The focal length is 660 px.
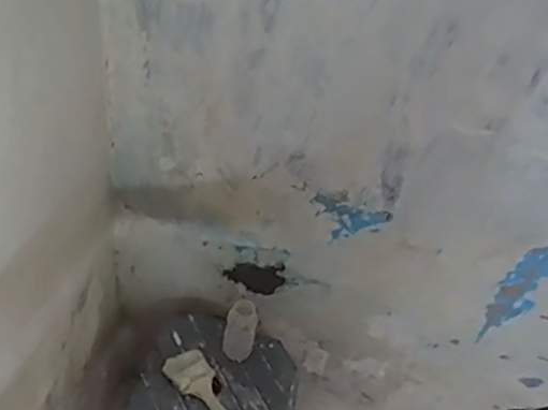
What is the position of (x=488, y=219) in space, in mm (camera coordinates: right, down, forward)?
(332, 23, 1064)

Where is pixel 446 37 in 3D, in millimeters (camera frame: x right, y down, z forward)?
(205, -201, 813)

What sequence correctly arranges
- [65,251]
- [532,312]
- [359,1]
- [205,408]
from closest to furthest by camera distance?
[359,1] → [65,251] → [205,408] → [532,312]

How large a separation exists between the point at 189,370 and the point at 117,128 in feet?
1.44

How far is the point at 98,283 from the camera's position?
1.12m

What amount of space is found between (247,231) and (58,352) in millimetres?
367

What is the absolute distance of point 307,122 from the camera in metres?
0.94

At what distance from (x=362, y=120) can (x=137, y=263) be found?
530 millimetres

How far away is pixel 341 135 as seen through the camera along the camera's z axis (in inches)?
37.55

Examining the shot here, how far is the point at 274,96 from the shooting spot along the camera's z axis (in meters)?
0.91

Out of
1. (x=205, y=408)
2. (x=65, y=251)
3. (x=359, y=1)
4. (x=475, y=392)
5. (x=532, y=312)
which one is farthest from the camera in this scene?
(x=475, y=392)

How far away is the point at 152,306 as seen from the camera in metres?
1.29

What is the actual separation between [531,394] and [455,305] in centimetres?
32.8

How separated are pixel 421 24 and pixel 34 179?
0.50m

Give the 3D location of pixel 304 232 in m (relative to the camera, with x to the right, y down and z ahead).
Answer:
(0.051, 0.046, 1.123)

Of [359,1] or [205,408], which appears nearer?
[359,1]

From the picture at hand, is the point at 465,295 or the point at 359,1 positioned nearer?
the point at 359,1

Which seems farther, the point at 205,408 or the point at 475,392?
the point at 475,392

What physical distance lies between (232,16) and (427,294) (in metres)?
0.64

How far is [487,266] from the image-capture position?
44.99 inches

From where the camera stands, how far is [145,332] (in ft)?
4.38

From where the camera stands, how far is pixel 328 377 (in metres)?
1.44

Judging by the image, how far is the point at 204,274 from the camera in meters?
1.23
